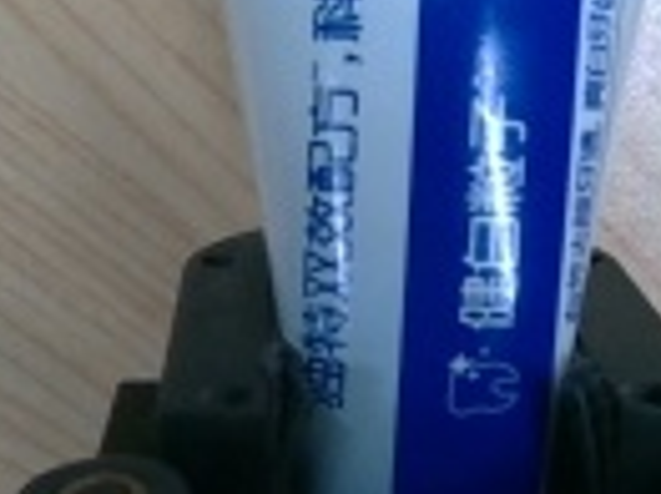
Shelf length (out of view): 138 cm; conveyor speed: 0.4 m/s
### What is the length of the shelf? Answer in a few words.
138 cm

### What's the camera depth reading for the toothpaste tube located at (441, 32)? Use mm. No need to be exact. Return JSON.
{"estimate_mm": 71}

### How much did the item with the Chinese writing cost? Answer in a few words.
Can't tell from the photo.

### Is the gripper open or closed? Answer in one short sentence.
The gripper is open, with its jaws apart on either side of the tube.

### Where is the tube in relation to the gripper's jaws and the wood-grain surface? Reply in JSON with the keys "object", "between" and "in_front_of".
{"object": "tube", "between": "gripper jaws", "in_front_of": "wood-grain surface"}

